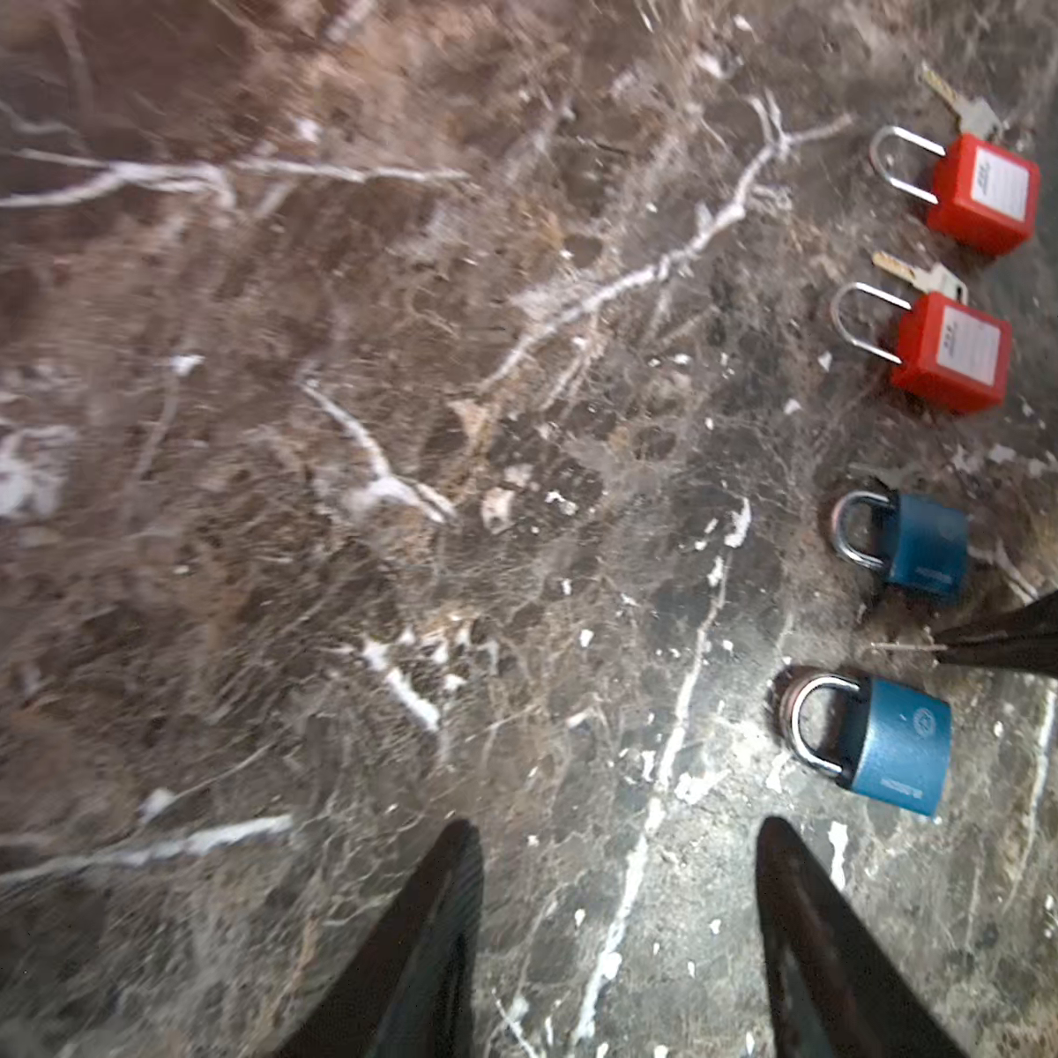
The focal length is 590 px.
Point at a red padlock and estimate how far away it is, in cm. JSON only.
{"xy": [987, 185], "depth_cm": 28.5}
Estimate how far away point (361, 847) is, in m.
0.207
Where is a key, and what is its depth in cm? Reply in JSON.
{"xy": [975, 112], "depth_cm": 31.3}
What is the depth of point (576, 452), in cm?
24.4
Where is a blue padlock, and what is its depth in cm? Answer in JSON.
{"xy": [892, 740], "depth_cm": 23.8}
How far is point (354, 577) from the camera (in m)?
0.219
